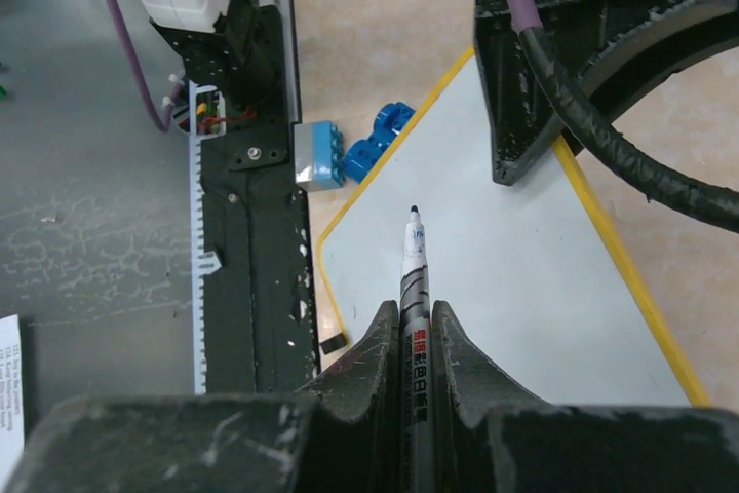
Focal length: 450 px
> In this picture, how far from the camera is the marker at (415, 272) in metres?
0.152 meters
